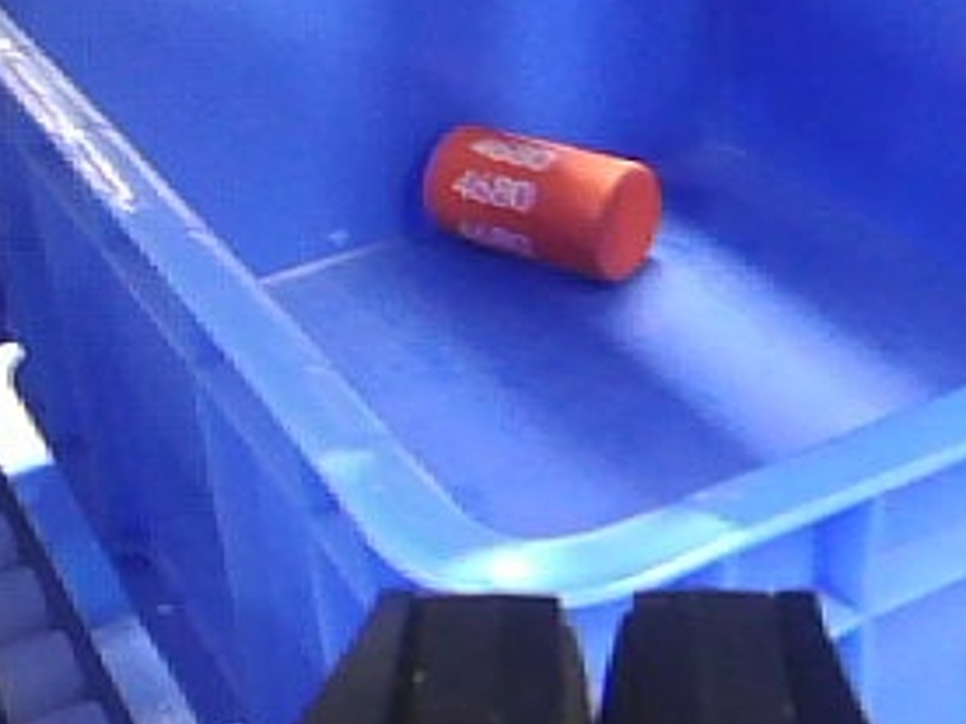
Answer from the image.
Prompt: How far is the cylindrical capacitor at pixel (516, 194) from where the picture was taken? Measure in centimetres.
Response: 63.9 centimetres, roughly.

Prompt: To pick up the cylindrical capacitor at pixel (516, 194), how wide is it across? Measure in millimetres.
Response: It measures about 44 millimetres.

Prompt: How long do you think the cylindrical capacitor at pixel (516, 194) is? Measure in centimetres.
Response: 9.2 centimetres, roughly.

